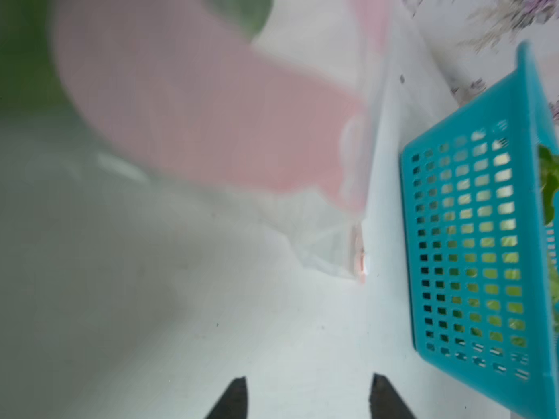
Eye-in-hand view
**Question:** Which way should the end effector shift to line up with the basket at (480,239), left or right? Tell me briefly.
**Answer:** The side of the gripper that the basket at (480,239) is on is the right.

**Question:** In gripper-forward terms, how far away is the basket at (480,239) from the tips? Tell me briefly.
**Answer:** To be level with the basket at (480,239), the gripper must still advance 115 millimetres.

